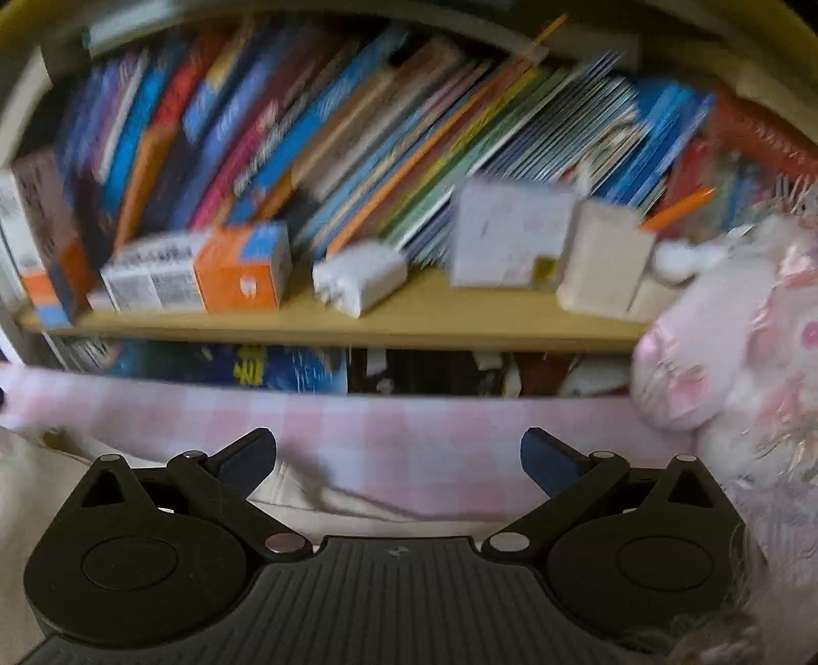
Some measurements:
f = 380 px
viewer distance to the white charger at pixel (353, 280) - 9 inches
